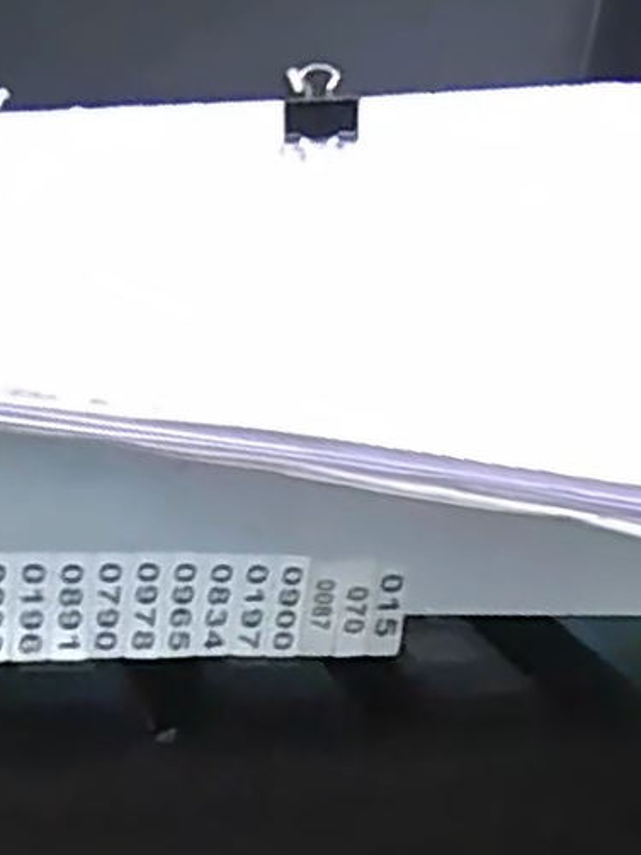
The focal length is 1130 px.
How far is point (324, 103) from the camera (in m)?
0.365
